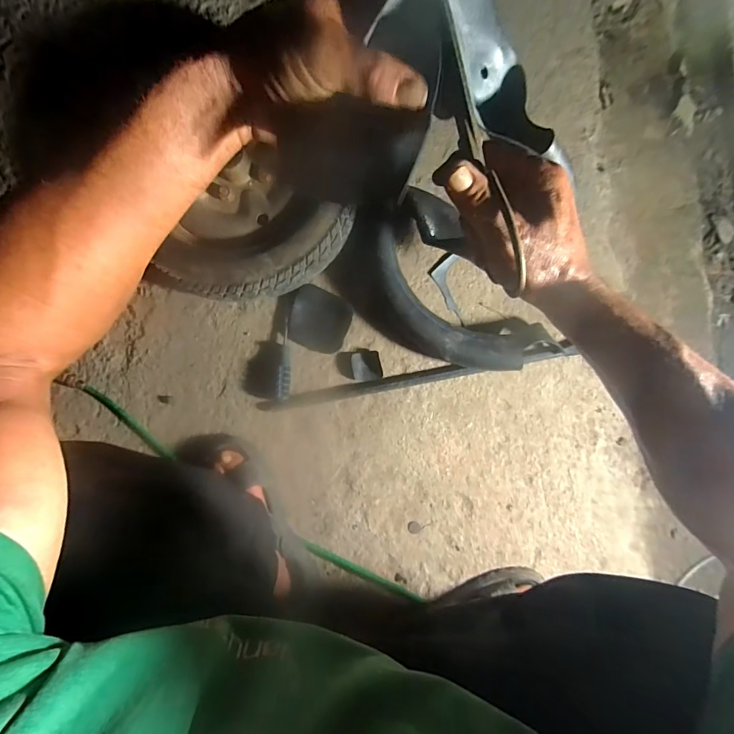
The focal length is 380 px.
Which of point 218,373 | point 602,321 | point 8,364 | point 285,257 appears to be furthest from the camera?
point 218,373

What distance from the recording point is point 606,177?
676 mm

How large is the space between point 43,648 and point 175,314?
0.606 m

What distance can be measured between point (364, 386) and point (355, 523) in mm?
231

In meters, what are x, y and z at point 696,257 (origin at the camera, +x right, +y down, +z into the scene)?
(0.571, -0.189, 0.656)

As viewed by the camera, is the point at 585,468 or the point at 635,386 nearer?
the point at 635,386

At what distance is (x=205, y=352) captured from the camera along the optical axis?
67.6cm

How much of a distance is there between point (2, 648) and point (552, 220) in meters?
0.355

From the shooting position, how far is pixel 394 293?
0.599m

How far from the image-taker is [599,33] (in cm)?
70.7

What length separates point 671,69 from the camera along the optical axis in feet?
2.231

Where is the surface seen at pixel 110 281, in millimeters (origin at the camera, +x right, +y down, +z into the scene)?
(-170, -57, 251)

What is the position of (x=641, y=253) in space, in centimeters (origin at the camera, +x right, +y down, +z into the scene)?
(47.3, -19.5, 65.3)

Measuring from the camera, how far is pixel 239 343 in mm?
682

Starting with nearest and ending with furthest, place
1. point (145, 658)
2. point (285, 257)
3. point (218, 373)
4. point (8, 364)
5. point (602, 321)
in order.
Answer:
point (145, 658) < point (8, 364) < point (602, 321) < point (285, 257) < point (218, 373)

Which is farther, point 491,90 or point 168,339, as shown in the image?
point 168,339

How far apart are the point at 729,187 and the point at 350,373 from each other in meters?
0.751

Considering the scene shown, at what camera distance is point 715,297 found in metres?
0.665

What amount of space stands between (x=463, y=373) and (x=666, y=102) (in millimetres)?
607

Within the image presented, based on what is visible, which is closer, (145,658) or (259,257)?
(145,658)

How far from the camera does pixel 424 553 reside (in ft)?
2.059

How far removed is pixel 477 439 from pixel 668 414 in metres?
0.384

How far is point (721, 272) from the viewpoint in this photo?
66.9 cm
